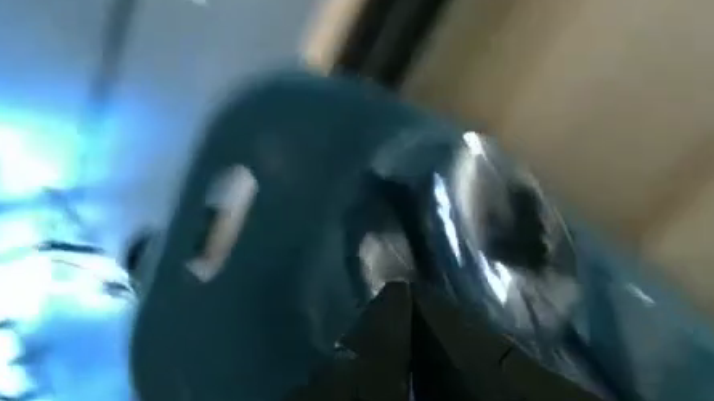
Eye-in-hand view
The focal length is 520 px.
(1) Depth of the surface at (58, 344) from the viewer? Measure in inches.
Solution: 90.9 in.
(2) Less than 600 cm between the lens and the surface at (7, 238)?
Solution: Yes.
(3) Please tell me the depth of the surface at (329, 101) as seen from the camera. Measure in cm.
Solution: 13.4 cm.
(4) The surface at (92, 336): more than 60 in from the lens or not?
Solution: Yes.
